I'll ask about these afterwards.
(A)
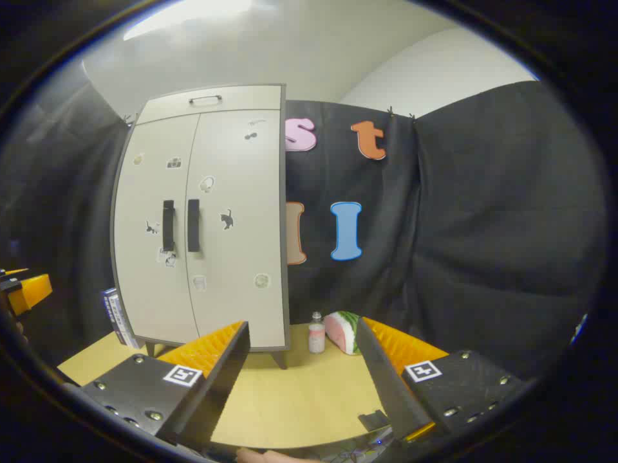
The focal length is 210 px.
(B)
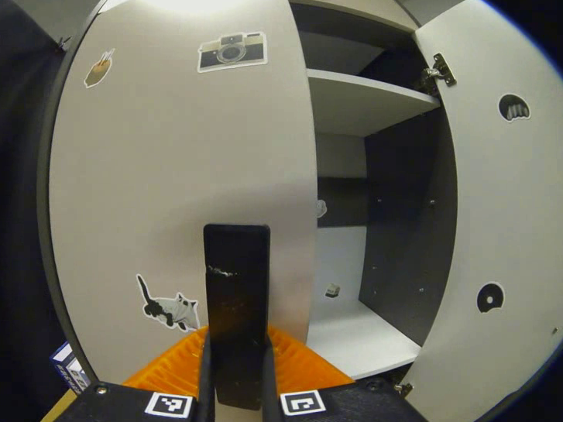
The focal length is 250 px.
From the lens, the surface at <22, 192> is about 0.373 m away.
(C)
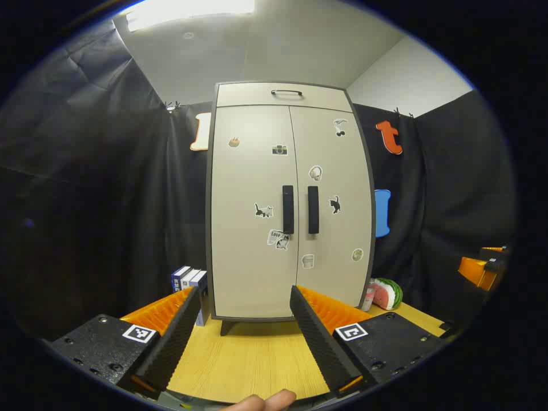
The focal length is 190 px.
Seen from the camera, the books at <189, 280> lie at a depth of 0.558 m.
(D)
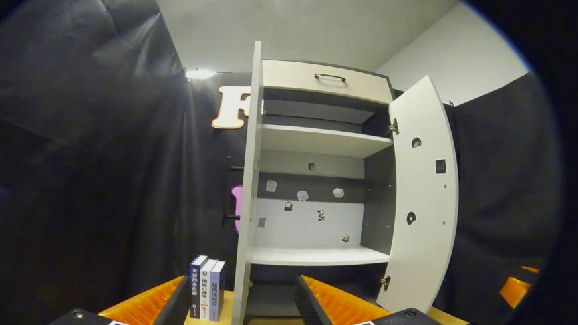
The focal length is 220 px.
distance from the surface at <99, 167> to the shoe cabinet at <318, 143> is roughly 0.747 m
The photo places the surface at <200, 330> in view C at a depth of 0.497 m.
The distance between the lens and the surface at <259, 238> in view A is 0.531 m.
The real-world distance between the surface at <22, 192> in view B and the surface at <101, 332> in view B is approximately 0.586 m.
